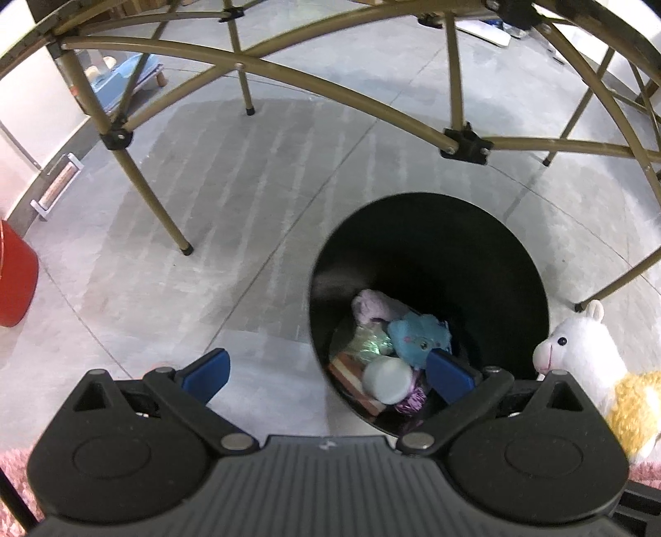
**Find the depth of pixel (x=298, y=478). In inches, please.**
Roughly 1.9 inches.

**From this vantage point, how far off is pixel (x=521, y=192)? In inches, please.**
Roughly 24.8 inches.

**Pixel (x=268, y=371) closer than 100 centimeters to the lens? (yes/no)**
Yes.

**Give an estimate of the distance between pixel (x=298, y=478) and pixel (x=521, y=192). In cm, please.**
Roughly 79.1 centimeters.

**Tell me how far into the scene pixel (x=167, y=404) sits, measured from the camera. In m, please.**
Roughly 0.070 meters.

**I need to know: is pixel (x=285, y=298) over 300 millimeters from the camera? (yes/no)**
Yes.

